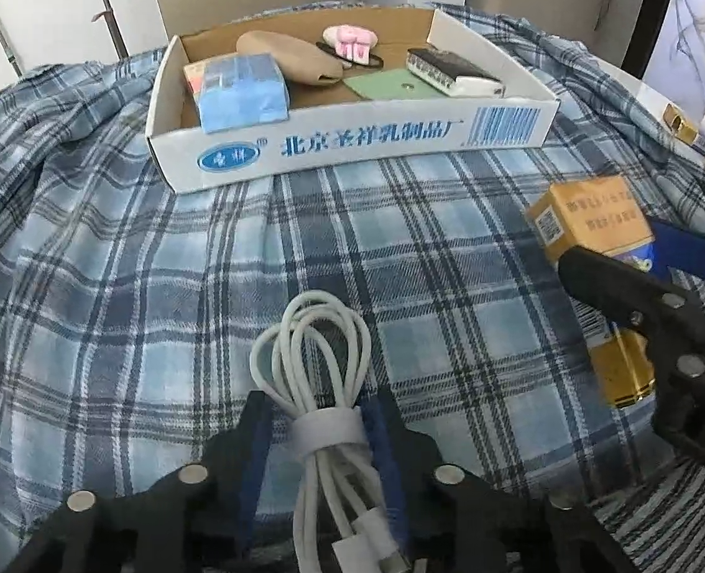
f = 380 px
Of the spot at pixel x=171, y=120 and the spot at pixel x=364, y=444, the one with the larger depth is the spot at pixel x=171, y=120.
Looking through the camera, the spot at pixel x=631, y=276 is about 94 millimetres away.
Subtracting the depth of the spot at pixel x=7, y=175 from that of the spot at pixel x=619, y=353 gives -70 millimetres.
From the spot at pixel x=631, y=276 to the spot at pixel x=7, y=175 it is 349 millimetres.
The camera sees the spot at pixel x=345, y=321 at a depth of 143 millimetres.
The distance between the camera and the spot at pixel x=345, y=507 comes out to 92 millimetres.
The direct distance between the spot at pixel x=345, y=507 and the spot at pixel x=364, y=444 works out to 20 millimetres.
